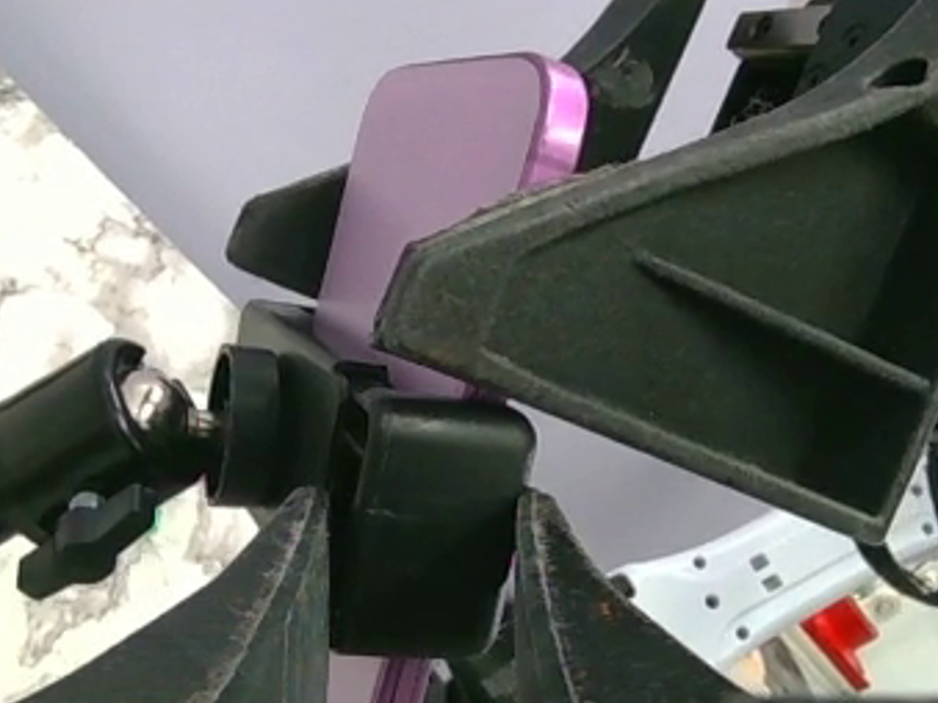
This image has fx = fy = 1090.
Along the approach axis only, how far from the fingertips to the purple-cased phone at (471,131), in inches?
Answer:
2.0
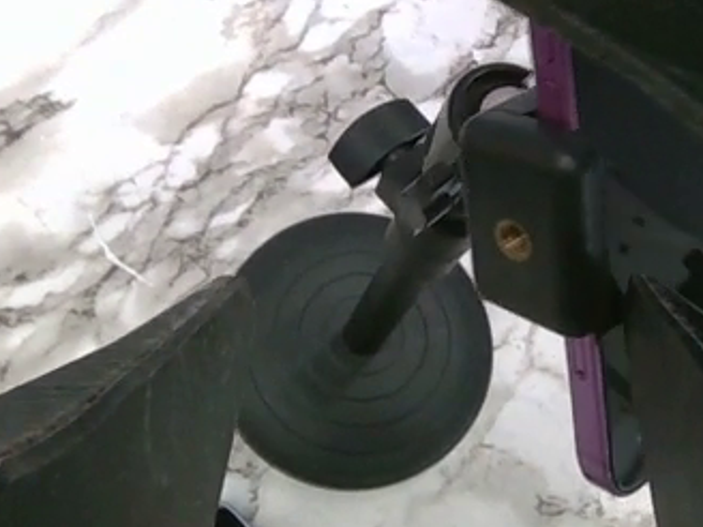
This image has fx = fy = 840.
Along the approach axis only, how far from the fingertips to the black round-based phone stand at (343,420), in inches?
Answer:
2.2
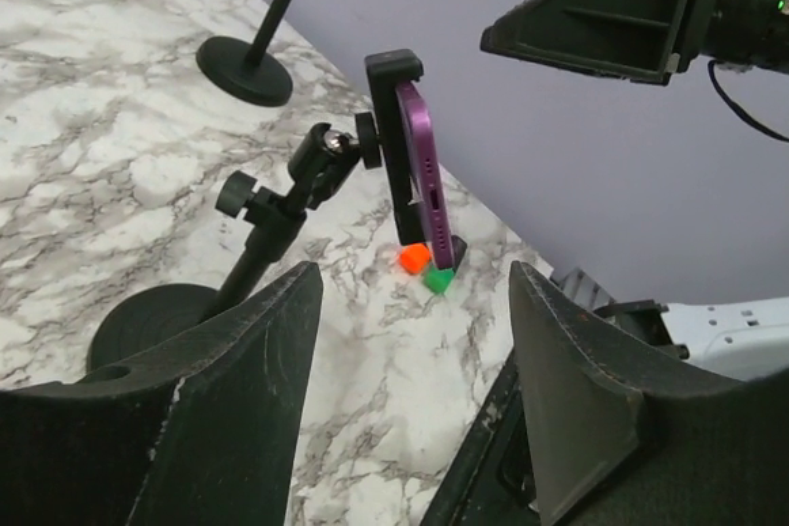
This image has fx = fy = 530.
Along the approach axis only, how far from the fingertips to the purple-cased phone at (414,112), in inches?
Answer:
2.6
